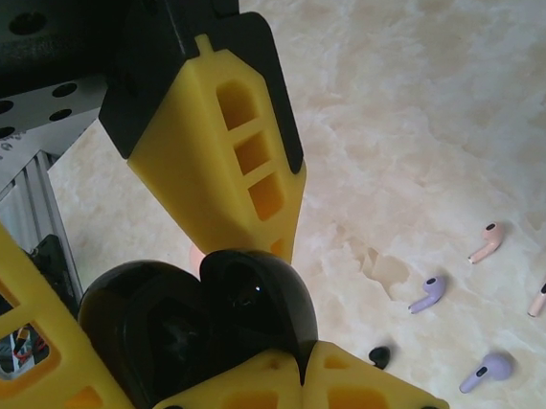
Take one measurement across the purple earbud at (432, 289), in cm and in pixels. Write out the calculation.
True span ≈ 2.9 cm
Edge pixels: (420, 310), (441, 276)
Span in the image = √((441 − 420)² + (310 − 276)²) = 40 px
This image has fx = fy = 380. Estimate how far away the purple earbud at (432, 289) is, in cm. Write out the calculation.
Distance from the camera = focal length × true span ÷ span in the image = 380 × 2.9 ÷ 40 = 27.6 cm
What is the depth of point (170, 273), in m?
0.079
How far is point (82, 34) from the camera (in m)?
0.076
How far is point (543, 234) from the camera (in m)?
0.253
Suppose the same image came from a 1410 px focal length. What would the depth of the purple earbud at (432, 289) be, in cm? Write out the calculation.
Distance from the camera = focal length × true span ÷ span in the image = 1410 × 2.9 ÷ 40 = 102.2 cm
